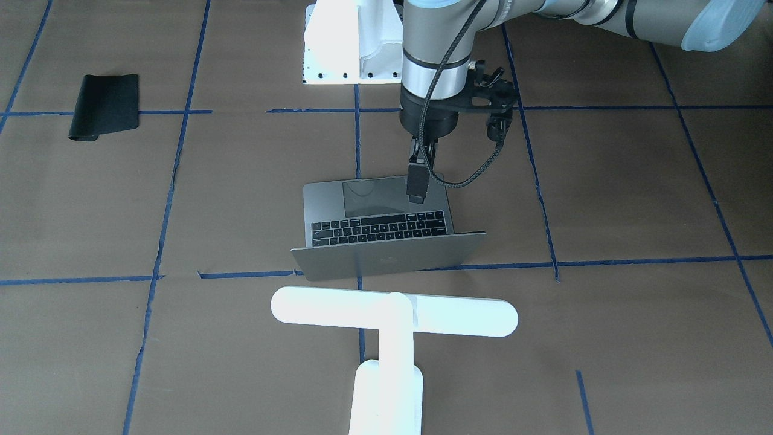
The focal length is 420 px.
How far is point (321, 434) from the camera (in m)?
0.717
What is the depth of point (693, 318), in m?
0.822
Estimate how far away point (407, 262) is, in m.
0.843
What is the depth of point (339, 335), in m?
0.782
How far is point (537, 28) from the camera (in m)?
1.131
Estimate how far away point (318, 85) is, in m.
1.016
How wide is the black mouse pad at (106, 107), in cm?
13.8
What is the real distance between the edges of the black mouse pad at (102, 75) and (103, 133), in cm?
15.6
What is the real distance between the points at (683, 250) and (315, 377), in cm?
79.9
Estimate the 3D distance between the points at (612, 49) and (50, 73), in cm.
142.6
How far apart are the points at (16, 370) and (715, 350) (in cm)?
128.5
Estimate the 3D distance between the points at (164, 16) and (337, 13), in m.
0.501
